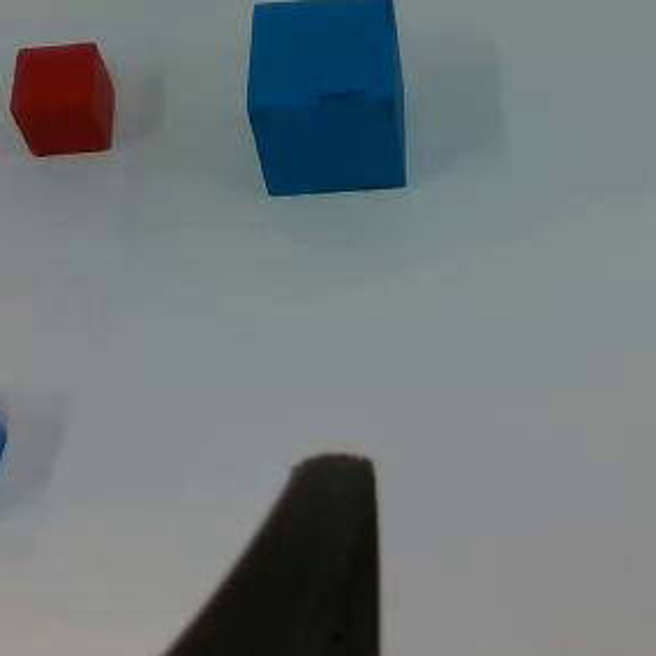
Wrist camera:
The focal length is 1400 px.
[request] If this photo is mirrored horizontally, which side of the small red cube at (63, 98) will the big blue cube at (326, 95) be on, left or right?
[reply] left
[request] In Hebrew reading order, which of the small red cube at (63, 98) or the big blue cube at (326, 95) would be read last?
[reply] the small red cube
